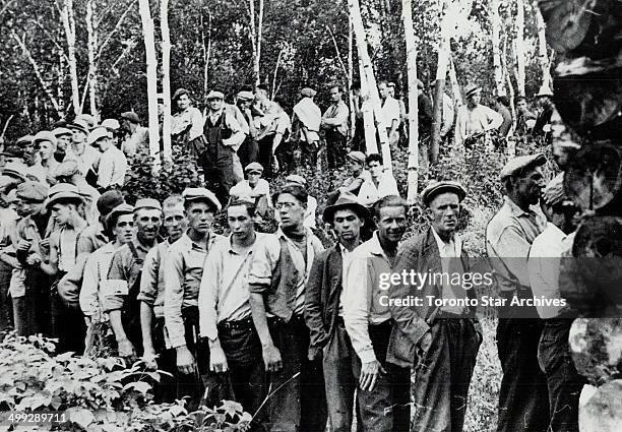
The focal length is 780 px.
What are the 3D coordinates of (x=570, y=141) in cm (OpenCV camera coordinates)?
(74, -21, 223)

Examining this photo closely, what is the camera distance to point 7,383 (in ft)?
12.3

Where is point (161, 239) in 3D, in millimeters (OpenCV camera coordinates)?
(-1100, 171, 5750)

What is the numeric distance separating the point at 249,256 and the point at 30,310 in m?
2.78

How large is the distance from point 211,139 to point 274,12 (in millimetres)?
9718

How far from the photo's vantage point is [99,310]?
18.2 feet

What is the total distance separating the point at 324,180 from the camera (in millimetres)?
12094

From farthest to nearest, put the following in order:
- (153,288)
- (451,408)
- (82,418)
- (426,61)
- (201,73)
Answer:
(201,73), (426,61), (153,288), (451,408), (82,418)

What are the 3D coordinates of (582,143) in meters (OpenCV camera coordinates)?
(0.76, -0.20, 2.19)

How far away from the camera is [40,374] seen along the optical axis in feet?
12.6

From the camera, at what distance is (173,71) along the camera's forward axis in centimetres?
1972

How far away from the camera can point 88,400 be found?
12.0 ft

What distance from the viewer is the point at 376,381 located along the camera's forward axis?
4293 millimetres

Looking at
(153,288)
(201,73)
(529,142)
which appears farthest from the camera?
(201,73)

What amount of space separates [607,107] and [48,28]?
64.4 ft

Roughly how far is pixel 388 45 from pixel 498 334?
41.4 ft

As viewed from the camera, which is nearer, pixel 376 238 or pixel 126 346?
pixel 376 238

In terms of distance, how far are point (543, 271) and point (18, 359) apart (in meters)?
2.71

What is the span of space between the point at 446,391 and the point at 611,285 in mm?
2081

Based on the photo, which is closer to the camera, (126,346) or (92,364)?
(92,364)

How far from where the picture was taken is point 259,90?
12.6 meters

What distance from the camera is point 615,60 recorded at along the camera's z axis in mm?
2088

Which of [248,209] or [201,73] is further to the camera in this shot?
[201,73]
